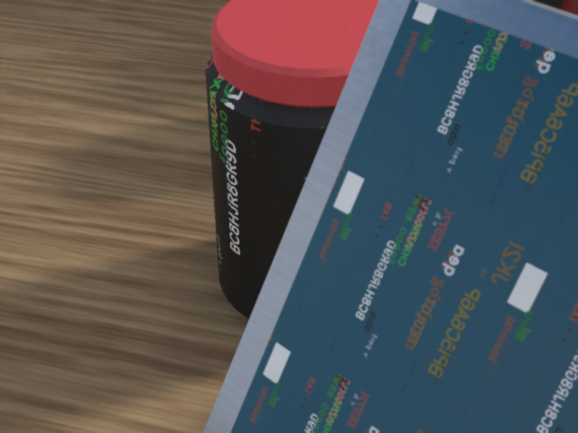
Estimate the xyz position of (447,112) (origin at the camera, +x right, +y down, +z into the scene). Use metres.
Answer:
(0.039, -0.026, 0.196)

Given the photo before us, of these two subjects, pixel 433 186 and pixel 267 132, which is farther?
pixel 267 132

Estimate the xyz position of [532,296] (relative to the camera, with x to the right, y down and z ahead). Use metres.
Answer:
(0.056, 0.019, 0.184)

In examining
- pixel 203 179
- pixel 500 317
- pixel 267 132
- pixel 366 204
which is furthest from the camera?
pixel 203 179

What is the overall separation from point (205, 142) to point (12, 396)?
0.191 m

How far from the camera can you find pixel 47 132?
0.464m

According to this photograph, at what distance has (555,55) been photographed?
181 mm

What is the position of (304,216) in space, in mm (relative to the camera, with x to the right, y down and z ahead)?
(4, 0, 219)

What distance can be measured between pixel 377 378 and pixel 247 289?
134mm

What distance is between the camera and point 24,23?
22.43 inches

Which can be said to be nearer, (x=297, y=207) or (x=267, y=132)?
(x=297, y=207)

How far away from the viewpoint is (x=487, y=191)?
190 mm

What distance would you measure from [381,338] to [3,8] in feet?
1.592

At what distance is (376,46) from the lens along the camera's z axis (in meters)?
0.208

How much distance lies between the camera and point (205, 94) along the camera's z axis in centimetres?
49.8

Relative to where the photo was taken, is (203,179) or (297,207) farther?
(203,179)

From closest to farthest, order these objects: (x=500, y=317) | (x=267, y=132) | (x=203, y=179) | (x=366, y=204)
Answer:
(x=500, y=317), (x=366, y=204), (x=267, y=132), (x=203, y=179)

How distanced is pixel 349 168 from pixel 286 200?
8.4cm

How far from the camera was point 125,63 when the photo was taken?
52.6cm

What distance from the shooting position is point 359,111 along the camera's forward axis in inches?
8.27

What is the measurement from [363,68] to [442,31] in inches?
0.93

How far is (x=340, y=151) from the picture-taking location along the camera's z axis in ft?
0.699

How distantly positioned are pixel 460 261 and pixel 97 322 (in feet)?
0.672
